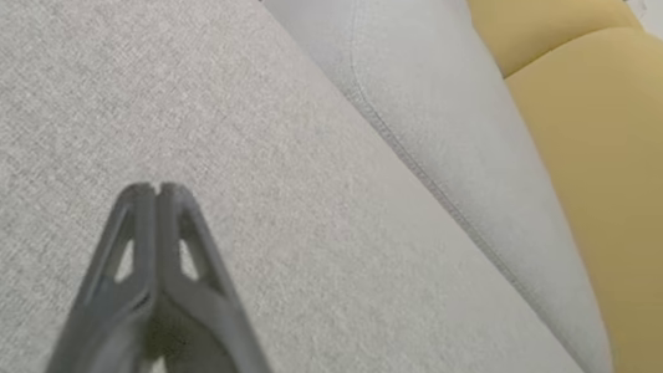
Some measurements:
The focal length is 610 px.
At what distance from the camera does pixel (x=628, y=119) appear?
Around 52.8 inches.
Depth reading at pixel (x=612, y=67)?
Around 59.3 inches.
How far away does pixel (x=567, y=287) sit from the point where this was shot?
Around 32.6 inches.
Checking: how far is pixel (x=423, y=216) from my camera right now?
Around 16.5 inches.
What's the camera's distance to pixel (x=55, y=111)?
Around 6.9 inches.
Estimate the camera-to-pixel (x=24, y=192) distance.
Around 6.0 inches.
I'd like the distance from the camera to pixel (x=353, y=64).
Around 27.0 inches.
